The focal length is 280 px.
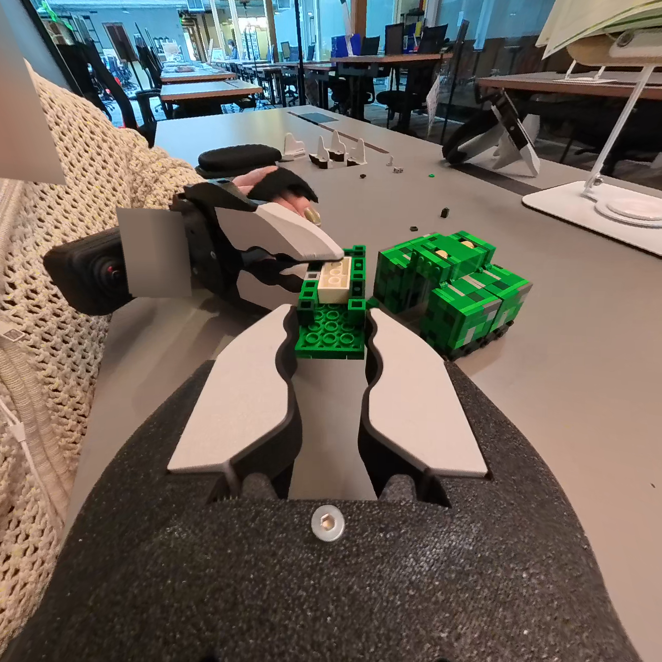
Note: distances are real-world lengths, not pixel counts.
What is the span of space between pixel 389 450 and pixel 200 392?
0.178 feet

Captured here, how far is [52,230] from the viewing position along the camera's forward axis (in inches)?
8.63

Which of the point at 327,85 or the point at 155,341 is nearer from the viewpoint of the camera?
the point at 155,341

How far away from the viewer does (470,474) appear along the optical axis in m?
0.061

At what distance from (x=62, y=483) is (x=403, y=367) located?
0.252 meters

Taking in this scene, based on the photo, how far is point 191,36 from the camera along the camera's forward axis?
15.485 feet

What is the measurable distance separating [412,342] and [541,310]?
0.217m

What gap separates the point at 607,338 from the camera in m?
0.222

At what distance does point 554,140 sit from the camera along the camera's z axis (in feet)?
9.751

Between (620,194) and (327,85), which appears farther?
(327,85)

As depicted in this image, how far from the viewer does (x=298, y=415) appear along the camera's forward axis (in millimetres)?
79

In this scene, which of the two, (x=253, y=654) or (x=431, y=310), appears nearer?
(x=253, y=654)

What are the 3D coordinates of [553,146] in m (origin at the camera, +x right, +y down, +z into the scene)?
(2.299, -1.914, 2.874)

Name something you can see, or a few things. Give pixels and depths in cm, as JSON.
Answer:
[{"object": "white brick", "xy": [334, 283], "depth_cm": 14.1}, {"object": "large green Lego build", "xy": [451, 286], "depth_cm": 19.9}, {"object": "knitted sleeve", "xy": [71, 214], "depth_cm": 23.7}, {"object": "green Lego plate", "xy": [331, 338], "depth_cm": 12.8}, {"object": "grey table", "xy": [537, 376], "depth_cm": 19.9}]

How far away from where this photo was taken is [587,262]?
297 mm

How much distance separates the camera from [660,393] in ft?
0.610

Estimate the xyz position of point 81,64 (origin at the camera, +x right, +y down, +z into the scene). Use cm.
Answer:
(-242.3, -258.4, 269.8)

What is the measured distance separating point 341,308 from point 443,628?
0.382ft
